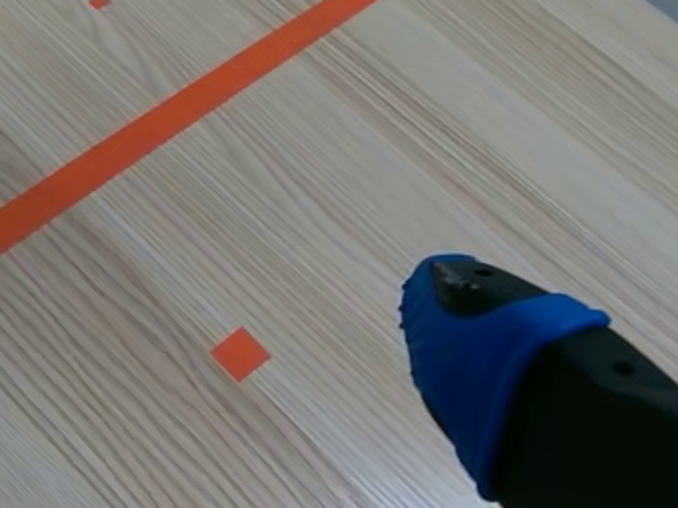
(1) closest to cam between the surface at (300, 74) and the surface at (165, 240)?
Solution: The surface at (165, 240)
(2) Work out how far the surface at (557, 43) is from the camera's viewpoint.
Solution: About 490 millimetres
(3) Which is farther out, the surface at (217, 170) or the surface at (563, 2)?
Solution: The surface at (563, 2)
(4) distance camera the surface at (566, 273)
Solution: About 402 millimetres
(5) What's the z-distance of the surface at (41, 489) from the camera?
Solution: About 277 millimetres
(6) Tell me how far it is between the surface at (557, 43) and the surface at (300, 74).
Solution: About 175 millimetres
